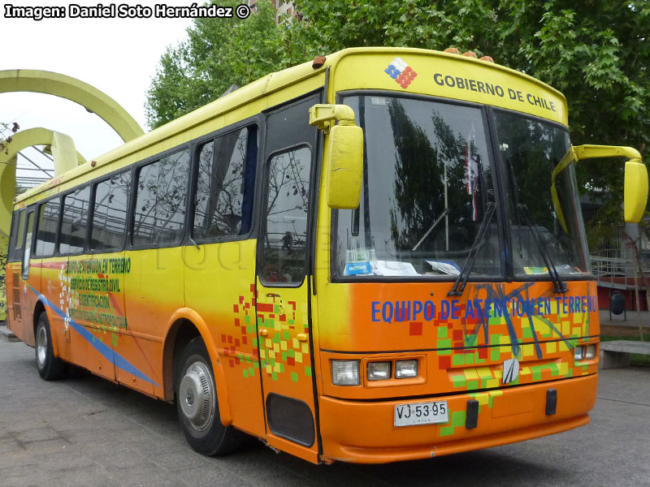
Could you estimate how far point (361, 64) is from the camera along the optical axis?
15.2ft

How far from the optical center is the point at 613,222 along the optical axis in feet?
48.6

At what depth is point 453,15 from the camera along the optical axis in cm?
1237

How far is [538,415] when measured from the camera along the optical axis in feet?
15.6

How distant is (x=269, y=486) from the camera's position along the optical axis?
508 cm

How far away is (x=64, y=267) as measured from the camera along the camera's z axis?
975 centimetres

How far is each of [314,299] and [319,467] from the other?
184 centimetres

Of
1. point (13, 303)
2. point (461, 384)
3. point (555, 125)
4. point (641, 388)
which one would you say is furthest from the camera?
point (13, 303)

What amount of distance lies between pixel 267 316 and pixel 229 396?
91cm

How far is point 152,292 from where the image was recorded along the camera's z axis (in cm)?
683

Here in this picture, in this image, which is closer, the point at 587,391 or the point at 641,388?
the point at 587,391

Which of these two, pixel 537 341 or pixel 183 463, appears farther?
pixel 183 463

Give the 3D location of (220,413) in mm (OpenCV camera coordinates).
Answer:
(-818, 1333, 5574)

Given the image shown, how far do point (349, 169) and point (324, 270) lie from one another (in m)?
0.72

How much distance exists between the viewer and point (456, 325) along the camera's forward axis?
4488 millimetres

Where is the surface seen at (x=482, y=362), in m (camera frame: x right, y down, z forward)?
(1.01, 0.77, 4.58)

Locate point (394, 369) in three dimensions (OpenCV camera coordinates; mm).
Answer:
(417, 759, 4273)

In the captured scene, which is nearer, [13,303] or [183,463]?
[183,463]

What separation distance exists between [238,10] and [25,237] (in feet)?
23.6

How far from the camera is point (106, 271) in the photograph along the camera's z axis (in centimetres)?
810

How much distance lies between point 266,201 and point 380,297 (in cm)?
132

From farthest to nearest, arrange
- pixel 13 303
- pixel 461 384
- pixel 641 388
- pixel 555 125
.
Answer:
pixel 13 303, pixel 641 388, pixel 555 125, pixel 461 384

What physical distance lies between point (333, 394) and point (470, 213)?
1.49 m
